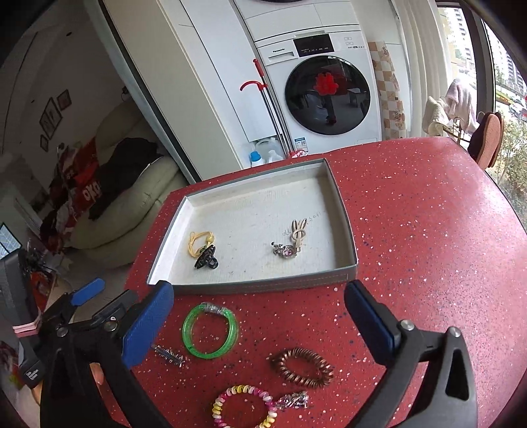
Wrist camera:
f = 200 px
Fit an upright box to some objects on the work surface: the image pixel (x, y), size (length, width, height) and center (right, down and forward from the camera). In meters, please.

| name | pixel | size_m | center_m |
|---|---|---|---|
| green bracelet | [209, 307] | [0.074, 0.070, 0.016] | [-0.065, 0.141, 0.206] |

